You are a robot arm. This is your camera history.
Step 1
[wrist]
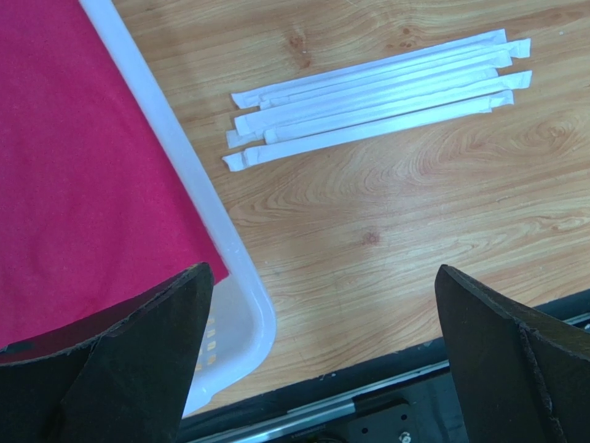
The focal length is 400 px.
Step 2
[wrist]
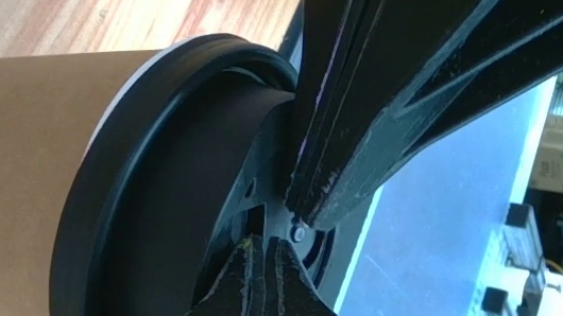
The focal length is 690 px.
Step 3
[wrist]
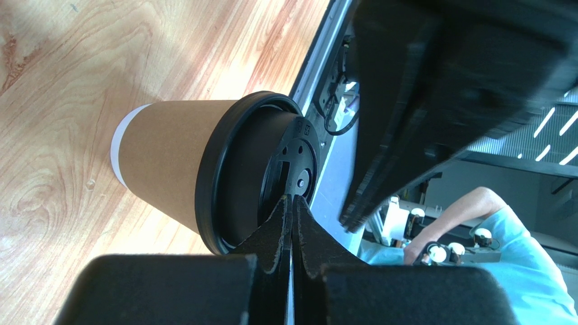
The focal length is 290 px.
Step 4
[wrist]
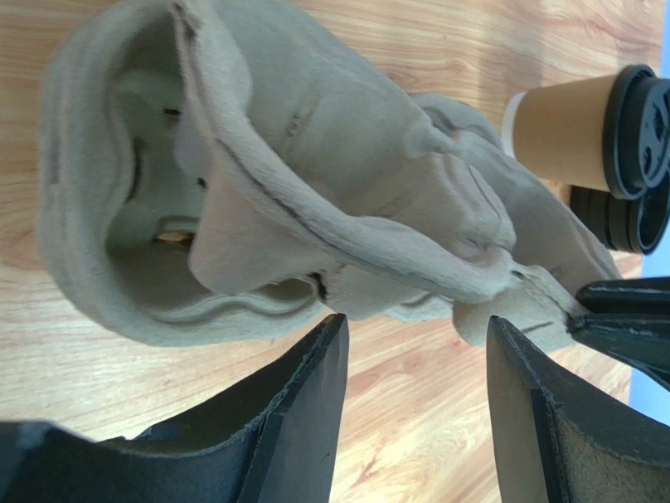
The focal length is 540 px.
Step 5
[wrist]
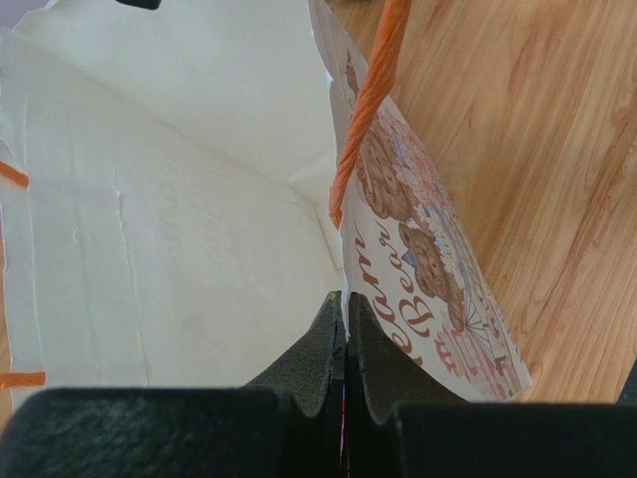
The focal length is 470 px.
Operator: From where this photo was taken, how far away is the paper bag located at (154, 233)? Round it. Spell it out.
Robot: twenty-four centimetres
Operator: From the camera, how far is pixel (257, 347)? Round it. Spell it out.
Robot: twenty-six centimetres
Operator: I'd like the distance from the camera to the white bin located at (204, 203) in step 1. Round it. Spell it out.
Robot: twenty-three centimetres
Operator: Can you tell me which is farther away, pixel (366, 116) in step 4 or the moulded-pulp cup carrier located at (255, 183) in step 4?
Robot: pixel (366, 116) in step 4
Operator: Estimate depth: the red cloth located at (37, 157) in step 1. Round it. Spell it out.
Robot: twenty-four centimetres
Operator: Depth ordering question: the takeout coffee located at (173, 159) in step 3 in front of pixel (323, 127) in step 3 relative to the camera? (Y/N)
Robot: Y
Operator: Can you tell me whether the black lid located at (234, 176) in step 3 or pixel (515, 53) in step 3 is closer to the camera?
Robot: pixel (515, 53) in step 3
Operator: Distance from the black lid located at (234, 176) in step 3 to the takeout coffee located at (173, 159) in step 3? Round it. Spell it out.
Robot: three centimetres
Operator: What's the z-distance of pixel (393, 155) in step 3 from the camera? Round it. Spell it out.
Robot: twelve centimetres
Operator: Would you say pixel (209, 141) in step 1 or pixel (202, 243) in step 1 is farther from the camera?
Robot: pixel (209, 141) in step 1
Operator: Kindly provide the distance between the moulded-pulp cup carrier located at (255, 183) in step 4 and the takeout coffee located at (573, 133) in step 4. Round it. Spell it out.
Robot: twenty-nine centimetres
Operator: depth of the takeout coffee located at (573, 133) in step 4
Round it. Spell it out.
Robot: thirty-four centimetres
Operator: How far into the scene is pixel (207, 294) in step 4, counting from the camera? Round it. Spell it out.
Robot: eighteen centimetres
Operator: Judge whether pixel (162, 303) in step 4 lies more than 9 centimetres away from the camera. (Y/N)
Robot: Y
